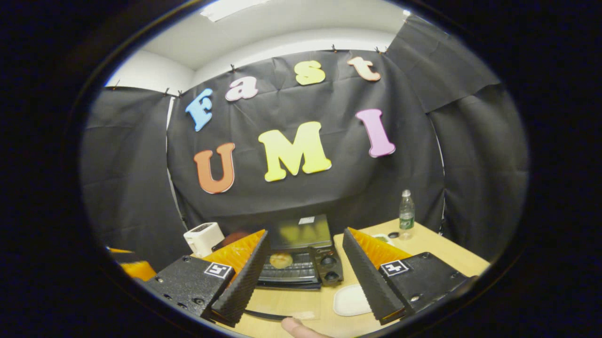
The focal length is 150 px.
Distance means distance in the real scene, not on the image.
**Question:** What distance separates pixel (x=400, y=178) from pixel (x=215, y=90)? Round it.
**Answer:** 1.39 metres

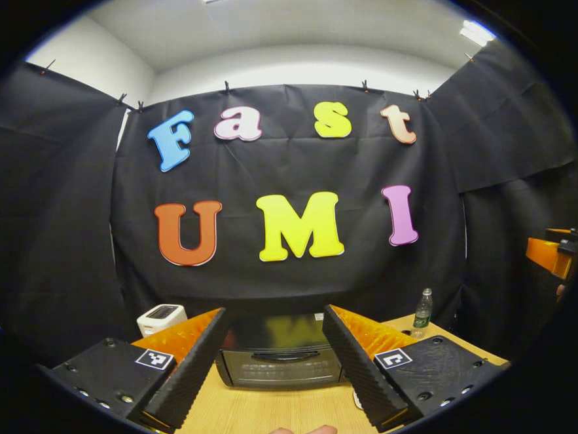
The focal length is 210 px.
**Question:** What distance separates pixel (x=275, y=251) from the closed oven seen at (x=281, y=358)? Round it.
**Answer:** 0.50 metres

